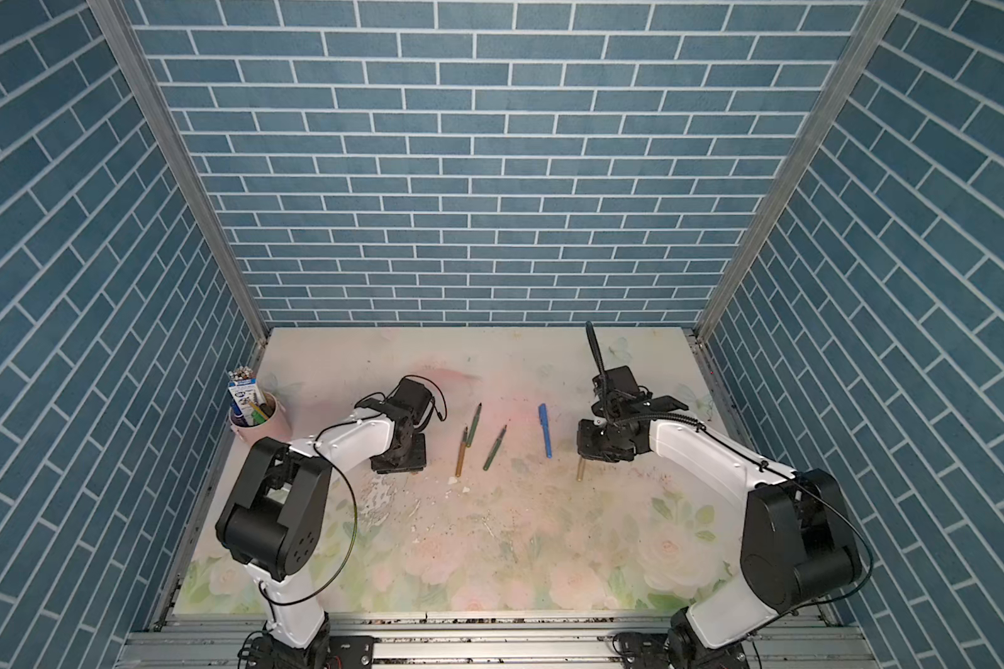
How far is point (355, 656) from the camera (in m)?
0.752
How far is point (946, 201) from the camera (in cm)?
63.7
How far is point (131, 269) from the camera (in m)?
0.788
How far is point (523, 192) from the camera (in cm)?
96.7
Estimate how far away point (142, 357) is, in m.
0.801
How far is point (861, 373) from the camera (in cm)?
77.6
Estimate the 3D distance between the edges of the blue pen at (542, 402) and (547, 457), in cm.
13.5
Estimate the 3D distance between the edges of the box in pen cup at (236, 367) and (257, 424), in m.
0.116
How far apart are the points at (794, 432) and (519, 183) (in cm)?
75.3
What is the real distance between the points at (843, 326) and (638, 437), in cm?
46.6
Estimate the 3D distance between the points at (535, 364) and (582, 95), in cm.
57.9
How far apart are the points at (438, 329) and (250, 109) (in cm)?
63.3
